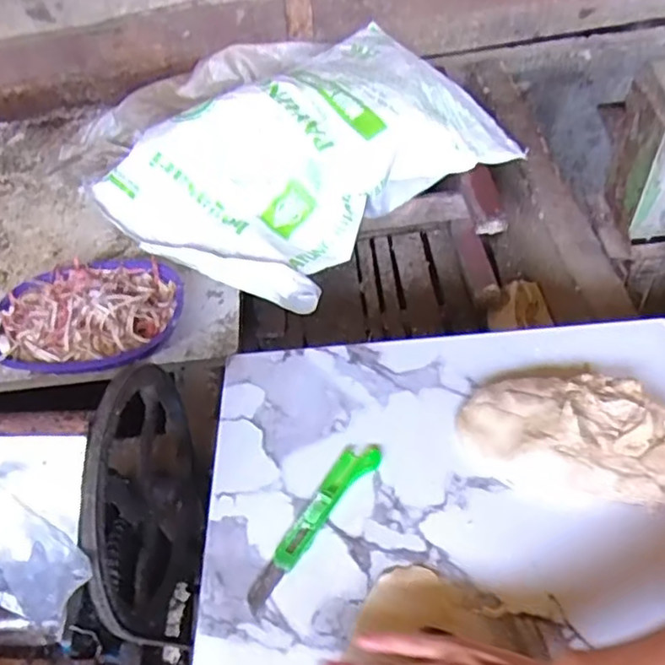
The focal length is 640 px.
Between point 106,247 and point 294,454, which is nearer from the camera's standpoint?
point 294,454

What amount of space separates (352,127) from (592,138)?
3.130 feet

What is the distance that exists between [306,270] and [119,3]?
81.3 cm

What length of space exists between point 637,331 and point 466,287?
22.86 inches

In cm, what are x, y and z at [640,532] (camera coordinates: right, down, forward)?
(27.6, 17.8, 57.4)

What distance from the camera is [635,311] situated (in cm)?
105.0

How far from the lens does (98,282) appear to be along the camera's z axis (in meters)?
1.051

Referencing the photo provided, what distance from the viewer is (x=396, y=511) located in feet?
1.998

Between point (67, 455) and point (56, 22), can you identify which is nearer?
point (67, 455)

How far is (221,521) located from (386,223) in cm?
82.2

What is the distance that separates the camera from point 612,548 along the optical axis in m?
0.566

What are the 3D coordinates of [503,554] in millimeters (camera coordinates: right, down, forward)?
(152, 197, 571)

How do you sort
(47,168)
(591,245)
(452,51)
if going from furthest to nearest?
(452,51) → (47,168) → (591,245)

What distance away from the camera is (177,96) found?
1.444m

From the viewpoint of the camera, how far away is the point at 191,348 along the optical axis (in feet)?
3.434

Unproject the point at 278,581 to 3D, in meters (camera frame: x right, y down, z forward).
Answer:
(-0.049, 0.222, 0.574)

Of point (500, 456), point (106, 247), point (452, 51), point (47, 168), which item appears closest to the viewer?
point (500, 456)

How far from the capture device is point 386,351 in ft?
2.415

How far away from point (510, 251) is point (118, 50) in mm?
989

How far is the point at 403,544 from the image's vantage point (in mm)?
587

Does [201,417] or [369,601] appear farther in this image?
[201,417]

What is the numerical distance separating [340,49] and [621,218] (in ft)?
2.178

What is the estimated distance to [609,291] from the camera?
103.2 cm
